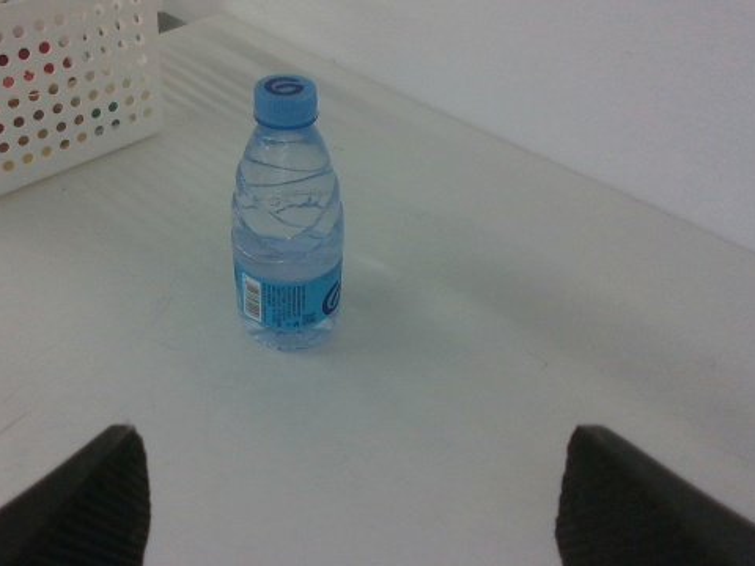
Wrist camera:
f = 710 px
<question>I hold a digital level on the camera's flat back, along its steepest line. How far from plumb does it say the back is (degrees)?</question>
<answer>approx. 42°</answer>
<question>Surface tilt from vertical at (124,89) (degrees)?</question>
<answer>approx. 6°</answer>
